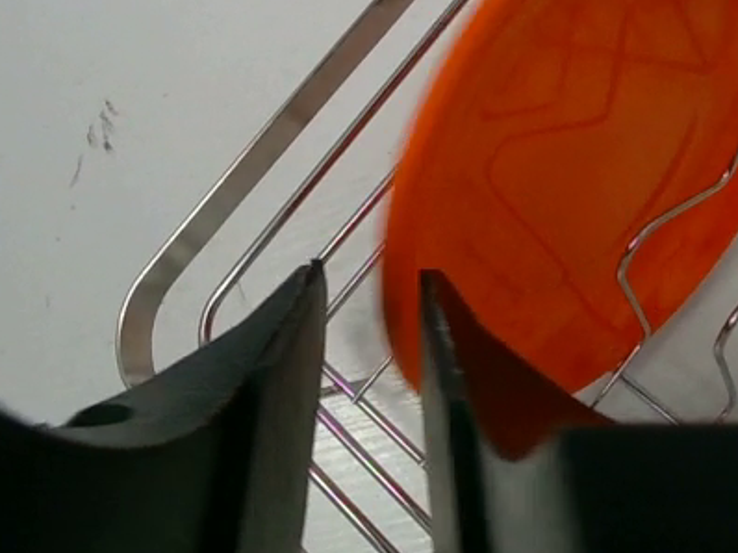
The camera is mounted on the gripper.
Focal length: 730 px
Tell me how far into the scene the orange plate at column 598, row 95 sits, measured from the camera. Report lengths in millimeters.
169 mm
Is the orange plate at column 598, row 95 on the gripper's right or left side?
right
